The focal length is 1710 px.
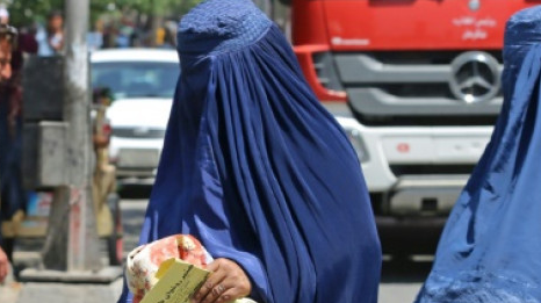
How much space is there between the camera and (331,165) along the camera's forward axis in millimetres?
4025

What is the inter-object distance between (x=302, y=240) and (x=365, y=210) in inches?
7.9

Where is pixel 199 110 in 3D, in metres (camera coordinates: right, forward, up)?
(-0.17, 4.09, 0.10)

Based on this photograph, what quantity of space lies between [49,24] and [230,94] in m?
19.4

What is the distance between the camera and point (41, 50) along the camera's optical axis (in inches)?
1002

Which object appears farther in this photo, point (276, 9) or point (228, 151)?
point (276, 9)

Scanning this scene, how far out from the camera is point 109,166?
12130 millimetres

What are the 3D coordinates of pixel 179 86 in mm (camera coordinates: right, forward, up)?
(-220, 4130, 157)

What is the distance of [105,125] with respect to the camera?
1229 centimetres

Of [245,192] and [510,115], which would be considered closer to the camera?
[245,192]

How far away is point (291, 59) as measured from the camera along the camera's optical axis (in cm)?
413

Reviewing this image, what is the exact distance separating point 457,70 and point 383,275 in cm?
165

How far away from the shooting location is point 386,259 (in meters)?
13.4

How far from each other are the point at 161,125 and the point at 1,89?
623 centimetres

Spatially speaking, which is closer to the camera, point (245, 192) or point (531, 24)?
point (245, 192)

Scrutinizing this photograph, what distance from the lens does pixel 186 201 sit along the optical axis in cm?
401

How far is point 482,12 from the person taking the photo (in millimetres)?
11513

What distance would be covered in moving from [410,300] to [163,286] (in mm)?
7447

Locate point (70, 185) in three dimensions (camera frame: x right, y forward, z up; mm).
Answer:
(-1035, 8811, -174)

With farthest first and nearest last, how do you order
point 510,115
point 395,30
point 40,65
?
point 395,30
point 40,65
point 510,115

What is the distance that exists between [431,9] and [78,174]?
11.6ft

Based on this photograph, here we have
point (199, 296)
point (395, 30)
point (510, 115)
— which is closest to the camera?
point (199, 296)

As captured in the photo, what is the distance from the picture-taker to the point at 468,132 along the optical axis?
460 inches
